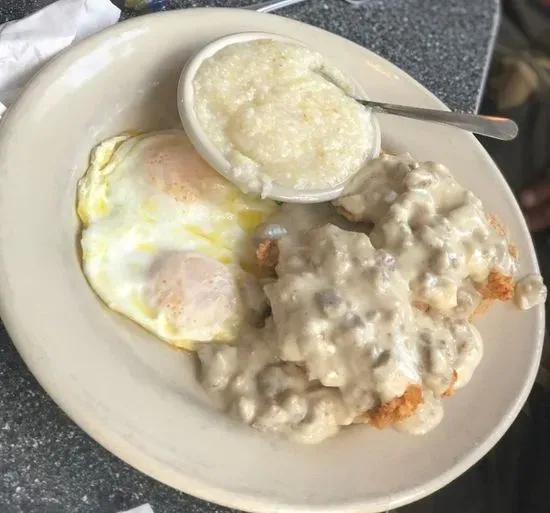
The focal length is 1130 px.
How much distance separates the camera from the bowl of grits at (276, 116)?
630 millimetres.
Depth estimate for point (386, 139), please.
707 millimetres.
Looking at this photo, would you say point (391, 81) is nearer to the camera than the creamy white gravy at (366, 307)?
No.
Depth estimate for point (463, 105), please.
827 millimetres.
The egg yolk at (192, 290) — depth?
593 millimetres.
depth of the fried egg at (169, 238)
603 millimetres.
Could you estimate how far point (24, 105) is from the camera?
577 millimetres.
